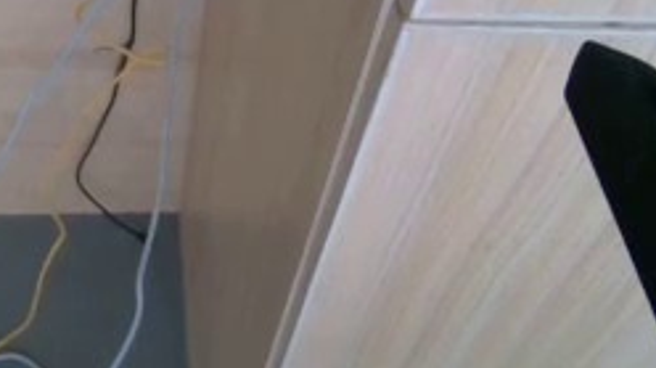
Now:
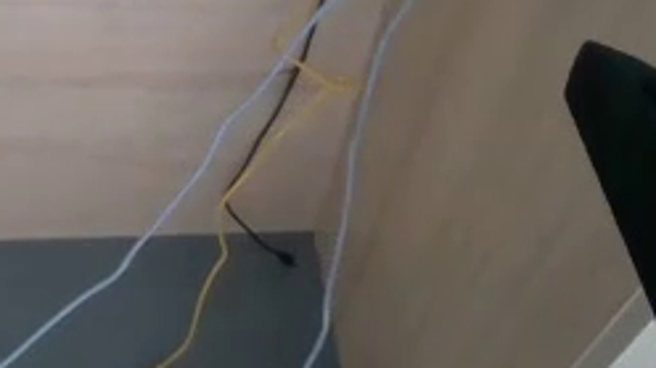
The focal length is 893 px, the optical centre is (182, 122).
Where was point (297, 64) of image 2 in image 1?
[127, 40]
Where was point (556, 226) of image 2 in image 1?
[274, 192]
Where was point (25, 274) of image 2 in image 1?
out of view
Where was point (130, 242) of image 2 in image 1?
out of view
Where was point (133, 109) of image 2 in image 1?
out of view
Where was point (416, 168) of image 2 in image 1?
[216, 142]
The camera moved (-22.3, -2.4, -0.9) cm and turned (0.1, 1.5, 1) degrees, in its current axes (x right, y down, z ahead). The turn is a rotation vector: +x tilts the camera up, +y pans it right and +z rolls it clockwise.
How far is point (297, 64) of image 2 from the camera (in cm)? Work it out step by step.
Match in image 1: (127, 40)
Lens distortion: small
Without the rotation = (127, 40) rotated by (-0.1, -1.5, -1) degrees = (102, 43)
Parallax in x = 102 − 297 = -195 px
Pixels from centre = 102 − 182 = -80 px
Depth = (focal length × move right − pixels from centre × move ahead) / parallax = (893 × (-22.3) − (-80) × (-0.9)) / (-195) = (-19913.9 − 72) / (-195) = -19985.9 / (-195) = 102.5 cm
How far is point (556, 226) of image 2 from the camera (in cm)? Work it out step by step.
Match in image 1: (274, 192)
Lens distortion: small
Without the rotation = (274, 192) rotated by (-0.1, -1.5, -1) degrees = (252, 192)
Parallax in x = 252 − 556 = -304 px
Pixels from centre = 252 − 182 = 70 px
Depth = (focal length × move right − pixels from centre × move ahead) / parallax = (893 × (-22.3) − 70 × (-0.9)) / (-304) = (-19913.9 − (-63)) / (-304) = -19850.9 / (-304) = 65.3 cm
